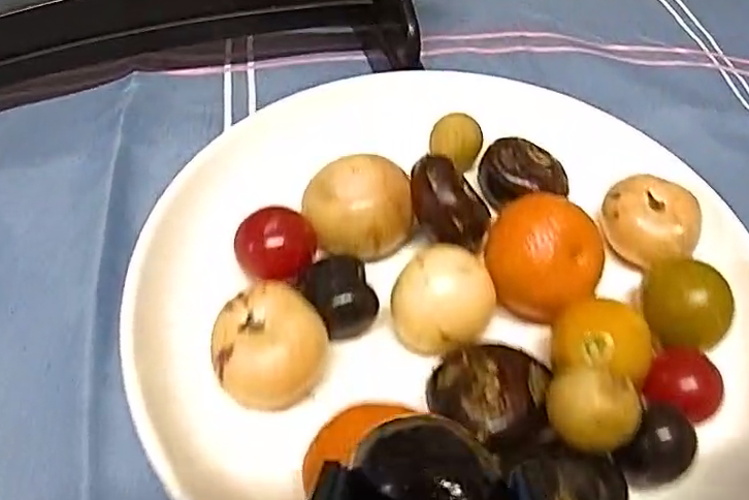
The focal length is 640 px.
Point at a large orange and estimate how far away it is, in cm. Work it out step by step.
Position in the image: (544, 250)
Opposite edges: (495, 285), (593, 221)
Apparent span = sqrt((593 - 495)**2 + (285 - 221)**2) = 117 px
Actual span ~ 4.4 cm
Depth = focal length * actual span / apparent span = 640 * 4.4 / 117 = 24.1 cm
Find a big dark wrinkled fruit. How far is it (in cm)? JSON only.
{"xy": [429, 488], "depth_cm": 10.9}
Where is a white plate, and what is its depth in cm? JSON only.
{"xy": [229, 464], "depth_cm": 19.0}
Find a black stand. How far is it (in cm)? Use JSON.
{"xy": [269, 7], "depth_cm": 30.4}
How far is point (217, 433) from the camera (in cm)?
19.8
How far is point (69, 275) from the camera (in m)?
0.234
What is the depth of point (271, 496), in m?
0.191
